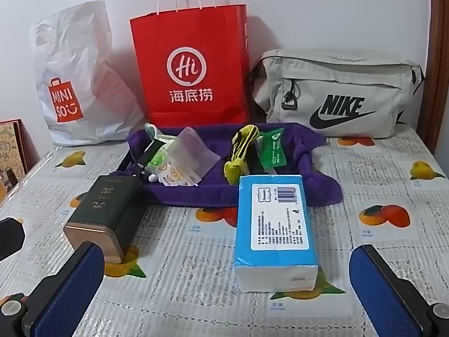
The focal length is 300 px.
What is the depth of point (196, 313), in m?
0.304
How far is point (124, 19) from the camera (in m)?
0.664
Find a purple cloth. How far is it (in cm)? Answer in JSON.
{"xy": [173, 192], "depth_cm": 44.9}
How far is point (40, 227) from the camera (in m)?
0.432
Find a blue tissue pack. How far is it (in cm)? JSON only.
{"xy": [276, 234], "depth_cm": 32.5}
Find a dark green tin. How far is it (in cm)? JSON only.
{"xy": [108, 214], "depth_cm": 36.6}
